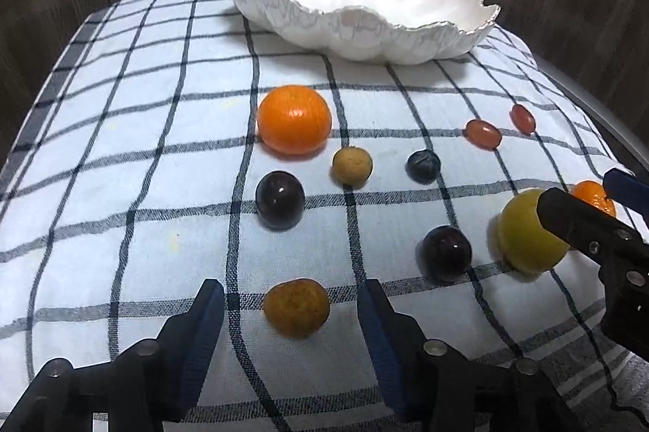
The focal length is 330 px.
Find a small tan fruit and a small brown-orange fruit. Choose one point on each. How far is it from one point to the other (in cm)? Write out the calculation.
Small tan fruit: pixel (351, 165), depth ≈ 17.5 cm
Small brown-orange fruit: pixel (297, 308), depth ≈ 12.8 cm
Offset across the image ≈ 7.1 cm
Depth offset = 17.5 - 12.8 = 4.7 cm
Straight-line distance = sqrt(offset across the image^2 + depth offset^2) = sqrt(7.1^2 + 4.7^2) = 8.5 cm
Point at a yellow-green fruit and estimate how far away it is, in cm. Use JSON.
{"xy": [527, 238], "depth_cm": 13.5}
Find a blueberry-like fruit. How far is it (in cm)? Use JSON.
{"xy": [422, 165], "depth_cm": 18.4}
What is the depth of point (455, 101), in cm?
24.2
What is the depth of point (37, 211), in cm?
17.0
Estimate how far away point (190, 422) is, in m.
0.11
